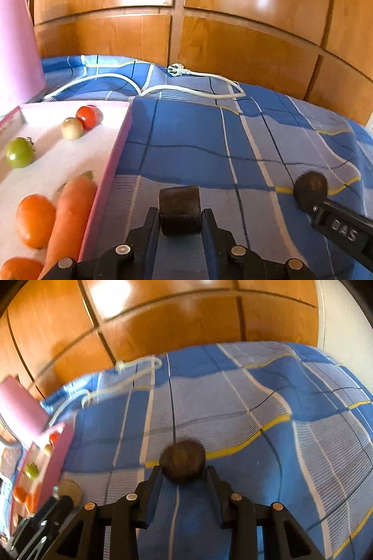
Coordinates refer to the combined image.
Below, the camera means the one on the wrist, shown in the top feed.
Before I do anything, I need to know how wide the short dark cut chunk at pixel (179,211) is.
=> 2.6 cm
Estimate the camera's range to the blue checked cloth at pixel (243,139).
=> 24.1 cm
